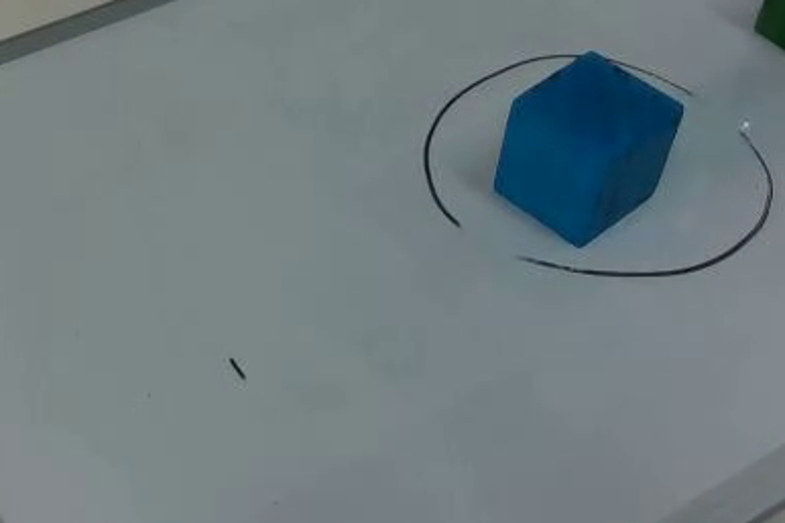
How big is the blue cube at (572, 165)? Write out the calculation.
Real size ≈ 7.0 cm
Edges: (539, 223), (628, 70)
Size in the image = √((628 - 539)² + (223 - 70)²) = 177 px
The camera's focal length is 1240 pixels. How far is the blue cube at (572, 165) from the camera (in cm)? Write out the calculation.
Depth = focal length × real size / size in the image = 1240 × 7.0 / 177 = 49.0 cm
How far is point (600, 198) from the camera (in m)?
0.499
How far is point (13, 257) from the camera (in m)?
0.522
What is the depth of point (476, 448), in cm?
45.8
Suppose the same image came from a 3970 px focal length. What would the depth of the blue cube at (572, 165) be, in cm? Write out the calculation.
Depth = focal length × real size / size in the image = 3970 × 7.0 / 177 = 157.0 cm
